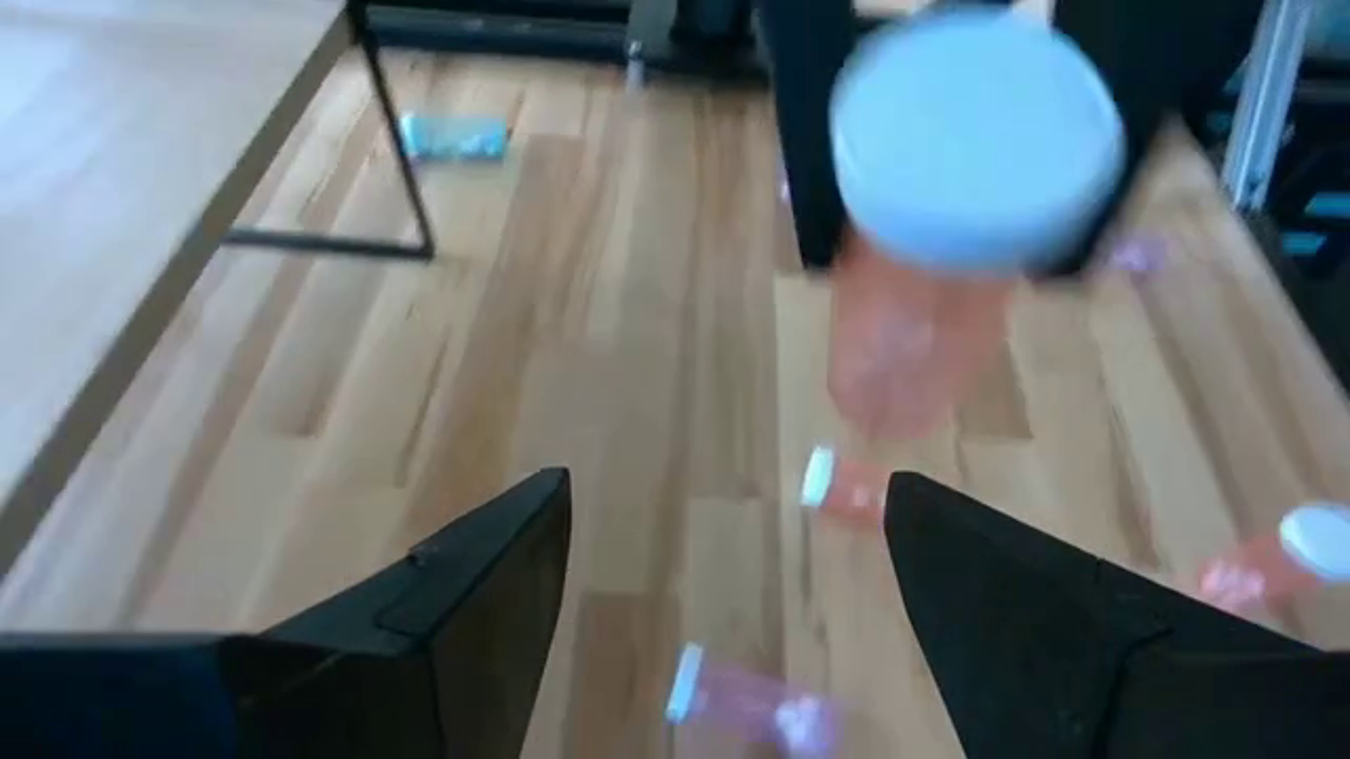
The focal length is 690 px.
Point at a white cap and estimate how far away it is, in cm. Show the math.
Location: (1315, 526)
Opposite edges: (1315, 502), (1315, 574)
Apparent size = 574 − 502 = 72 px
Actual size ≈ 2.8 cm
Distance = focal length × actual size ÷ apparent size = 690 × 2.8 ÷ 72 = 26.8 cm
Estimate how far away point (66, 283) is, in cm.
18.6
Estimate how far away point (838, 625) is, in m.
0.292
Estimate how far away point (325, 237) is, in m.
0.404
